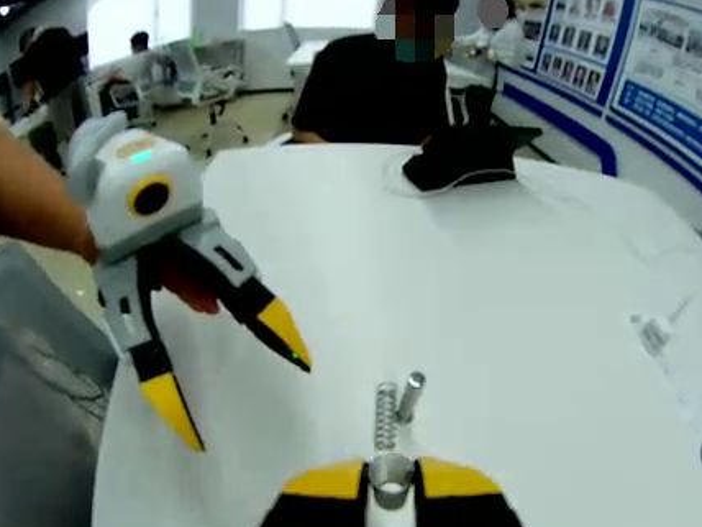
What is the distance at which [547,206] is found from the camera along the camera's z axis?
1.736ft

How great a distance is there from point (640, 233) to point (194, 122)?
159.84 inches

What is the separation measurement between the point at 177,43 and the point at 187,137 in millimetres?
1143

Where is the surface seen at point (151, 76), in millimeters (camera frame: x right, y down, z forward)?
(-2451, -2284, 3198)

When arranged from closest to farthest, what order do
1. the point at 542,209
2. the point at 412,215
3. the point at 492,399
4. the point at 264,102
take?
1. the point at 492,399
2. the point at 412,215
3. the point at 542,209
4. the point at 264,102

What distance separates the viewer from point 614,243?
18.22 inches

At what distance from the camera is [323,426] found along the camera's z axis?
0.237 metres

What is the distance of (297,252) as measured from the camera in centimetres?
39.3

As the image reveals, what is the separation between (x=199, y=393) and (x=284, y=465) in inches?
3.75

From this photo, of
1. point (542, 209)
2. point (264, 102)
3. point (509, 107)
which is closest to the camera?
point (542, 209)

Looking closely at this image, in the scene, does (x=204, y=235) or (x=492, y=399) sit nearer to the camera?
(x=204, y=235)

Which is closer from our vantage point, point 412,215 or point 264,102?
point 412,215

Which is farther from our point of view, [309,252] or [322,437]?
[309,252]

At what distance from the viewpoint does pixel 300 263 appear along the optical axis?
0.378 metres

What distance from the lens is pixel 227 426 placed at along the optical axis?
23.2 cm

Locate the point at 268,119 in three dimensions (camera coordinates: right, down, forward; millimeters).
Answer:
(-899, -1528, 3355)

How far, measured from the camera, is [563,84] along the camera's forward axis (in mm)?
2440

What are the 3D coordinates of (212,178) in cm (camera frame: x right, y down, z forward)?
(-23.6, -14.6, 53.9)

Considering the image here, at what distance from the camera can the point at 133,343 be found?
17.3 centimetres

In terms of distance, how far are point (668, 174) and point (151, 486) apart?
8.619 ft

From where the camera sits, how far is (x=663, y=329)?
26.6 centimetres

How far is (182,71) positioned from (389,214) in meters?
2.671

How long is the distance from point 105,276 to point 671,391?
0.542 metres
